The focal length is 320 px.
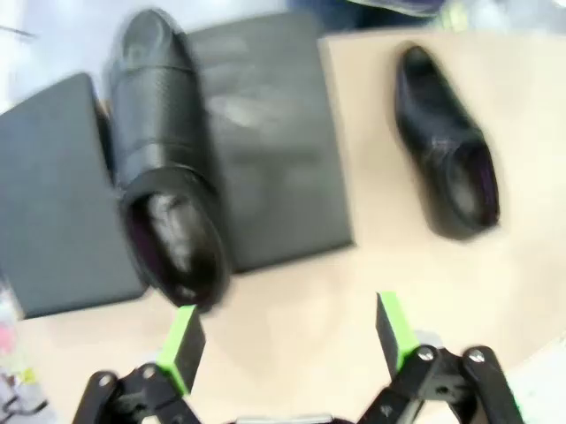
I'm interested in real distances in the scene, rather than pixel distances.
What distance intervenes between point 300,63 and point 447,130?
17.3 cm

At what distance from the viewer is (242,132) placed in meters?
0.283

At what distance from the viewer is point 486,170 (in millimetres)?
304

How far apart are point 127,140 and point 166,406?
0.629 feet

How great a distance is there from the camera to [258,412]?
0.387 m

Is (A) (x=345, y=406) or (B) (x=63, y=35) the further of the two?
(B) (x=63, y=35)

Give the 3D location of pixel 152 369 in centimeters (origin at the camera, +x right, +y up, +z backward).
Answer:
(-4.6, -5.3, -9.8)

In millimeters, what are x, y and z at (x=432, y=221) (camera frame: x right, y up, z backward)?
(191, -5, -390)

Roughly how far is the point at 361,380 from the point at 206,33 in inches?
17.69

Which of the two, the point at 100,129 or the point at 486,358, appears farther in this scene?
the point at 100,129

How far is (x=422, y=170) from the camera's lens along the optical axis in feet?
1.143

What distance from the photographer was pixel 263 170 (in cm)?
29.5

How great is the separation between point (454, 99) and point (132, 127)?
1.111ft

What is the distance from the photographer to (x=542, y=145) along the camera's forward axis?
1.294ft

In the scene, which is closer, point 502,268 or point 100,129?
point 100,129

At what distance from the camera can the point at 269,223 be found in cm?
31.0

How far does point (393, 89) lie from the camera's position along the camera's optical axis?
381 millimetres

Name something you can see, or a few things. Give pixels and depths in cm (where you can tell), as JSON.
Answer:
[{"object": "shoe", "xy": [165, 197]}, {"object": "stand", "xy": [275, 159], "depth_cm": 29.3}]
